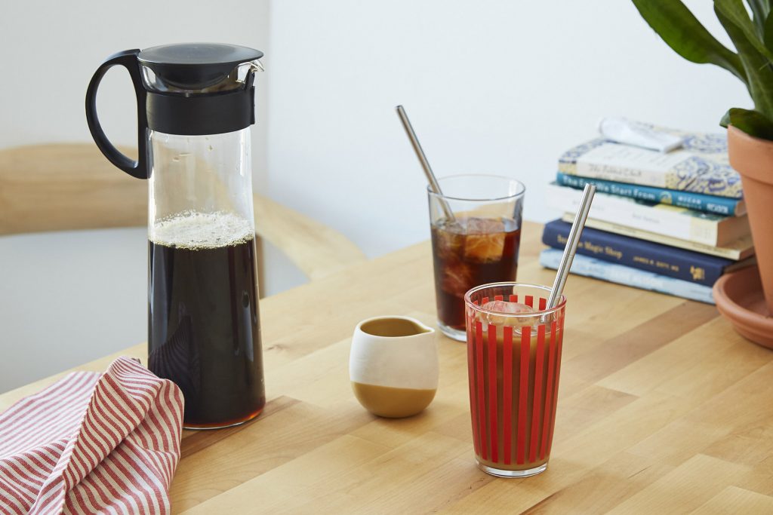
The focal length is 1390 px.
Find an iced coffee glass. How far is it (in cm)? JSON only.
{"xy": [512, 375], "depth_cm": 99.8}
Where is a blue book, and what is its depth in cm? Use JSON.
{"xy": [642, 255], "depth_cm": 140.4}
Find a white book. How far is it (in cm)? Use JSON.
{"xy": [654, 217], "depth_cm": 138.4}
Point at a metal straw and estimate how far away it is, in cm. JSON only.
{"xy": [571, 246], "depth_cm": 99.8}
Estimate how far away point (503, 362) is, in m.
0.997
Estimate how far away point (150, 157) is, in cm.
105.0
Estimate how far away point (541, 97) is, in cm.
181.6
